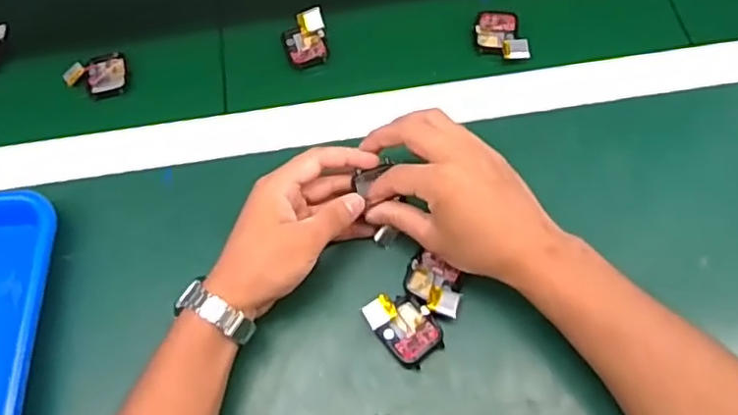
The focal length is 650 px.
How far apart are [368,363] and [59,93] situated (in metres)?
0.36

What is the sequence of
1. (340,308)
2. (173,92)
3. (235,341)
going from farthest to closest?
(173,92), (340,308), (235,341)

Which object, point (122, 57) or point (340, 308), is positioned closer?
point (340, 308)

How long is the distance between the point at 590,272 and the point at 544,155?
0.14 metres

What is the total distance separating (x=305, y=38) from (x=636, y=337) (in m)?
0.36

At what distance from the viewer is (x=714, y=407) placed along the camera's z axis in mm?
368

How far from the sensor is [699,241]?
478 millimetres

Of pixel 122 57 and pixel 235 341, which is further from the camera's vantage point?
pixel 122 57

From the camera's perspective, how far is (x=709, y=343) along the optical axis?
0.39 meters

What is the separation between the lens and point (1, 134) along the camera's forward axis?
1.792 feet

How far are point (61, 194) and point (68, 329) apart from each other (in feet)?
0.34

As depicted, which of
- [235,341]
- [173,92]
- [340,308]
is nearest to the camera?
[235,341]

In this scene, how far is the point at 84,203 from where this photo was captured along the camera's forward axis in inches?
19.76

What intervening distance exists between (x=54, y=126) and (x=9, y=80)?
78mm

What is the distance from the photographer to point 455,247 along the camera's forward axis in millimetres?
415

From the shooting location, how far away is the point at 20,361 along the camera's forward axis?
0.44 meters

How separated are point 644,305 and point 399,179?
0.17m

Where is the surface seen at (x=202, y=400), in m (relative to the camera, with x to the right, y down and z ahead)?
(-0.104, 0.121, 0.411)

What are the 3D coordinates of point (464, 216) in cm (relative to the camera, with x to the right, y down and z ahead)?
(6.0, 0.5, 40.6)

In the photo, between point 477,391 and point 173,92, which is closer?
point 477,391

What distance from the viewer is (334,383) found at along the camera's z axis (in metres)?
0.45

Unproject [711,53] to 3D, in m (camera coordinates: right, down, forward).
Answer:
(0.291, -0.132, 0.546)

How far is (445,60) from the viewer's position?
0.56 meters
